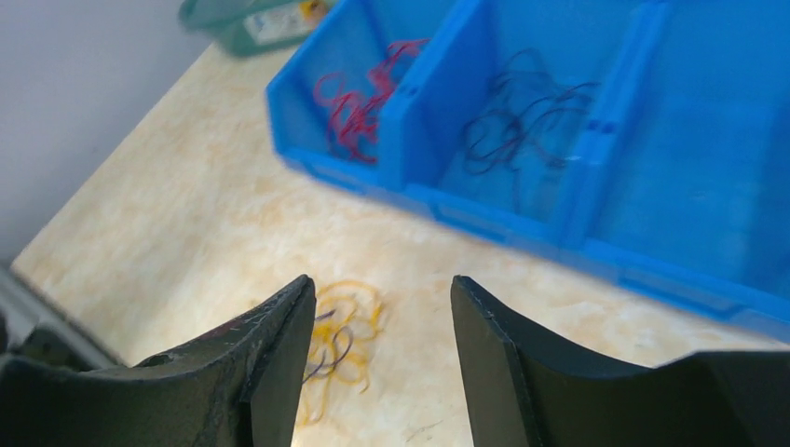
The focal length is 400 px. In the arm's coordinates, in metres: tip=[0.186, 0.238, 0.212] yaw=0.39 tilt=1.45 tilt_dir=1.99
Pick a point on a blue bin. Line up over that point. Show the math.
Blue bin: pixel (657, 207)
Spot straight below the gripper: (463, 389)
Offset right in the image ≈ 0.179 m
Offset up in the image ≈ 0.133 m
Image right, in the arm's axes = (cos(yaw), sin(yaw)) = (cos(0.39), sin(0.39)) = (0.925, 0.380)
Image up, in the arm's axes = (-sin(yaw), cos(yaw)) = (-0.380, 0.925)
Move = offset right · image right + offset up · image up = 0.179 · (0.925, 0.380) + 0.133 · (-0.380, 0.925) = (0.115, 0.191) m
Goal = tip + move = (0.186, 0.238) + (0.115, 0.191) = (0.301, 0.429) m
Distance to move = √(0.115² + 0.191²) = 0.223 m
Already lined up (within 0.02 m)? 0.223 ≥ 0.02, so no
